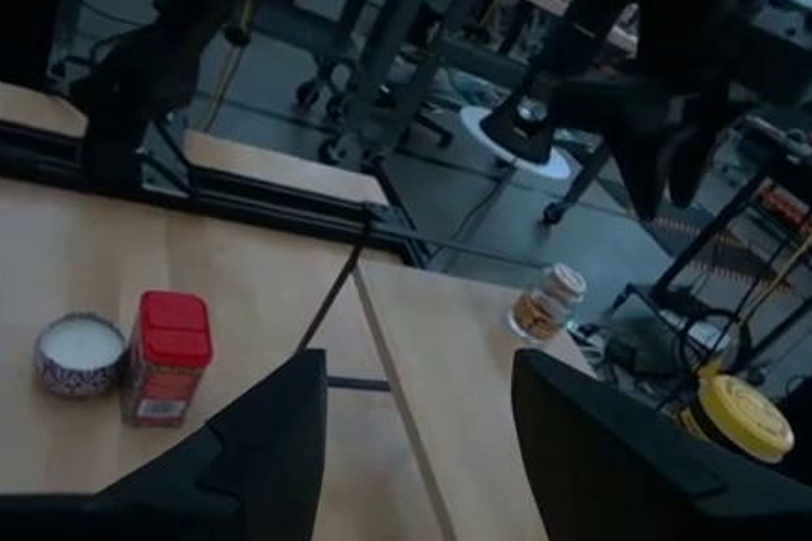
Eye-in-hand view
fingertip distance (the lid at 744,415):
28.2 centimeters
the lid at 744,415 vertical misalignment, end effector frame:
12.4 centimeters down
